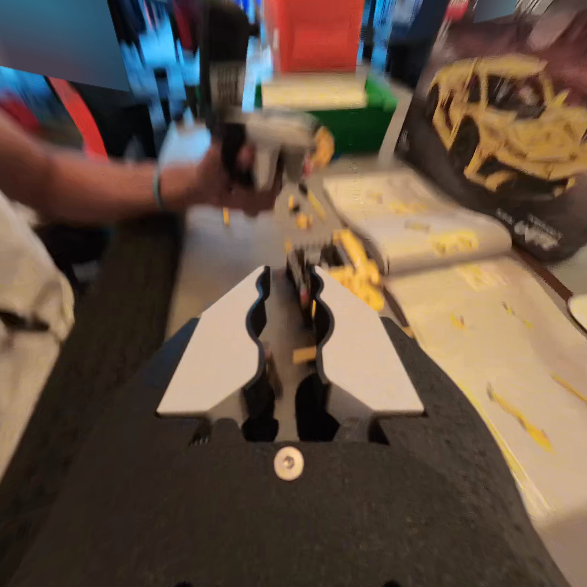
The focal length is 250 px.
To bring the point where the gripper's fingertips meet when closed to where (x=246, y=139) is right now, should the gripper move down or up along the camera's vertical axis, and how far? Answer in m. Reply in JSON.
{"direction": "up", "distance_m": 0.117}

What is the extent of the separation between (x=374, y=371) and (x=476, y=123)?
20.02 inches

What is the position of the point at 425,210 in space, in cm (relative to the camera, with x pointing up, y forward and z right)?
(14.3, 42.5, 22.8)

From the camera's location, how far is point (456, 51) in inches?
15.56

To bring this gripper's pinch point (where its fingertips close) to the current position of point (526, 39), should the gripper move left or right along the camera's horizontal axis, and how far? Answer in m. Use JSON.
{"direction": "right", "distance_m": 0.299}

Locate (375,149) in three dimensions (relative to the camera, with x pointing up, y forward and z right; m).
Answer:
(0.331, 0.565, 0.188)

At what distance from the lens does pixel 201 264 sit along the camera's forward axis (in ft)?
1.156

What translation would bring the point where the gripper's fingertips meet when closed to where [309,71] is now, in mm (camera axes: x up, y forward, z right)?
(775, 724, 58)

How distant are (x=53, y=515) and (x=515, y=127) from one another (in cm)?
54.2

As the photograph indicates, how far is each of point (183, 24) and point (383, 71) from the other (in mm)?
2142

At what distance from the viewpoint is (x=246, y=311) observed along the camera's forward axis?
98 millimetres

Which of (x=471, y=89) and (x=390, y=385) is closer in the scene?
(x=390, y=385)

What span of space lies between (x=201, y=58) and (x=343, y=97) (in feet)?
1.708

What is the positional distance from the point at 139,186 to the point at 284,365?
0.300 metres

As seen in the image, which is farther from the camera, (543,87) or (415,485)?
(543,87)

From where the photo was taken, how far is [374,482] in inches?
1.84

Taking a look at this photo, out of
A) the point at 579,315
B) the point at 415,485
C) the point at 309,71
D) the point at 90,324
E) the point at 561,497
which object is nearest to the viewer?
the point at 415,485

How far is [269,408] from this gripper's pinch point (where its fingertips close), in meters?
0.153

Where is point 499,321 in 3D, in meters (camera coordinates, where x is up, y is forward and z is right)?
(-0.033, 0.292, 0.245)

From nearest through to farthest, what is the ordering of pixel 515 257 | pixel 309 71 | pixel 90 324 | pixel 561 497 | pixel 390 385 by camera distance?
pixel 390 385, pixel 561 497, pixel 90 324, pixel 515 257, pixel 309 71

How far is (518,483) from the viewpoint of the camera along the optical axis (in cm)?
20.3

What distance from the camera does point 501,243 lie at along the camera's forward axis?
0.339 m

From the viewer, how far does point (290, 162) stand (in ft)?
0.804

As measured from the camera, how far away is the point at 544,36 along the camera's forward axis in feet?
0.984

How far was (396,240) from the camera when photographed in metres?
0.332

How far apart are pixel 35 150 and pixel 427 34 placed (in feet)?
4.595

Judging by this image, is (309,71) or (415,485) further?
(309,71)
